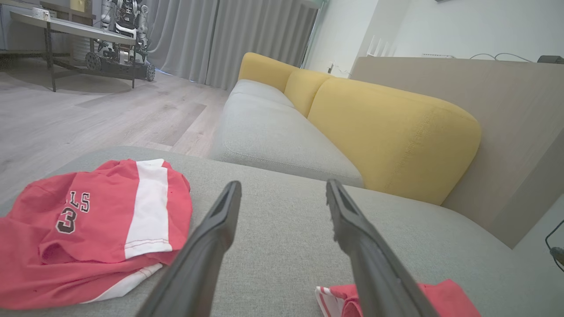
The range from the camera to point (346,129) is 109.8cm.
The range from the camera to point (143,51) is 240.7cm.
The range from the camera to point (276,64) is 271.7cm.
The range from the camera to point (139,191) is 27.3cm.
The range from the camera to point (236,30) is 323.0cm.
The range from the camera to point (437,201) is 82.4cm.
